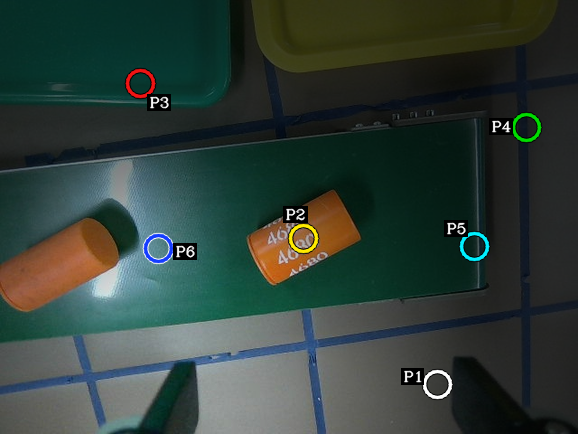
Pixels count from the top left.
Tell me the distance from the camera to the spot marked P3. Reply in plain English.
It's roughly 39 centimetres from the lens.
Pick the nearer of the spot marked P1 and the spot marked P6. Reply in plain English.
I'd say the spot marked P6.
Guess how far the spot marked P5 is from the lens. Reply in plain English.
Approximately 36 centimetres.
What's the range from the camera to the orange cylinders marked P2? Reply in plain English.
Estimated at 33 centimetres.
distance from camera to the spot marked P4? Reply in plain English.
About 41 centimetres from the camera.
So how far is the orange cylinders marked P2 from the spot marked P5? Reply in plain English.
It comes to 15 centimetres.
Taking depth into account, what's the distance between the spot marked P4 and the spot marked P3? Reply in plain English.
My estimate is 37 centimetres.
